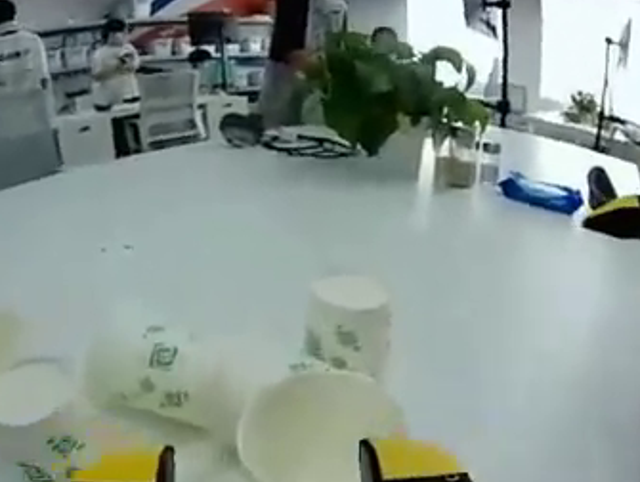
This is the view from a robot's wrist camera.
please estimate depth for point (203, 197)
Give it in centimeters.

roughly 68.6 cm

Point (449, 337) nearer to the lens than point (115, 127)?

yep

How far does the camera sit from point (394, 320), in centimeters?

roughly 37.2 cm

